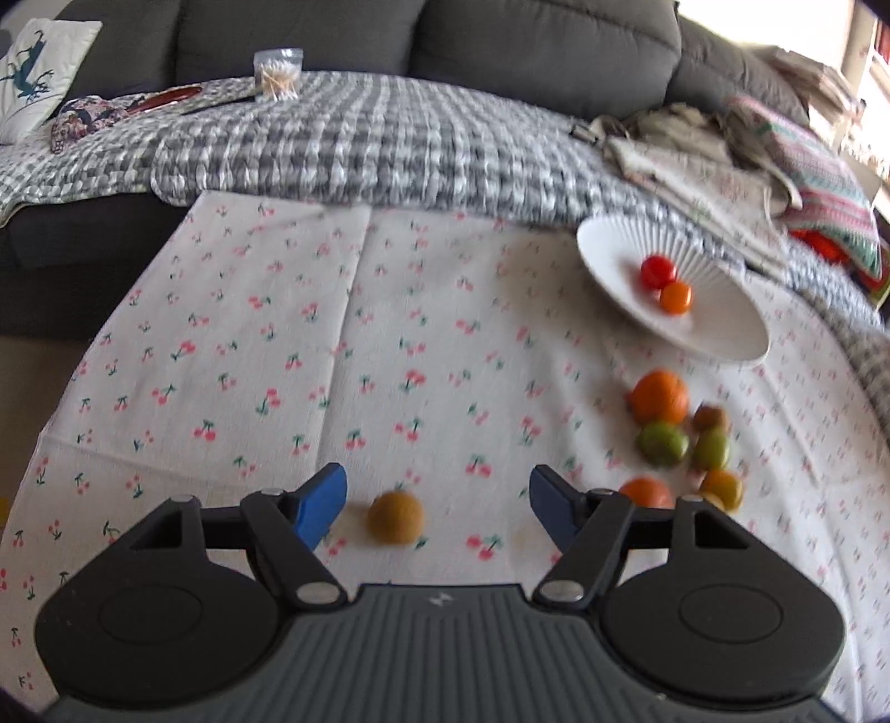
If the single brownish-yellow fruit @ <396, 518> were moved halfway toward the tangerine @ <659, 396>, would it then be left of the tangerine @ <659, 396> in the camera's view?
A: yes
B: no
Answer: A: yes
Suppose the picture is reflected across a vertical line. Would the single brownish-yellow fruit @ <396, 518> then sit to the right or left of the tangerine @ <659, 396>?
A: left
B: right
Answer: B: right
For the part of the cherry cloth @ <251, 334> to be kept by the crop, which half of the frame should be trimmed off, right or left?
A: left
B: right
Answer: B: right
